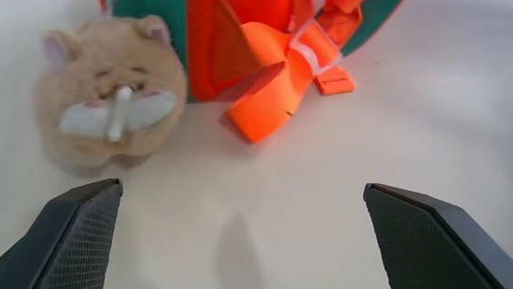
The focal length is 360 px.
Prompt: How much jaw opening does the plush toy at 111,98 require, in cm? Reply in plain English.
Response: A gripper closing on the plush toy at 111,98 needs an opening of about 7.3 cm.

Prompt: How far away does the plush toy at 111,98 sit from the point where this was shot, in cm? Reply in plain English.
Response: The camera sees the plush toy at 111,98 at a depth of 16.6 cm.

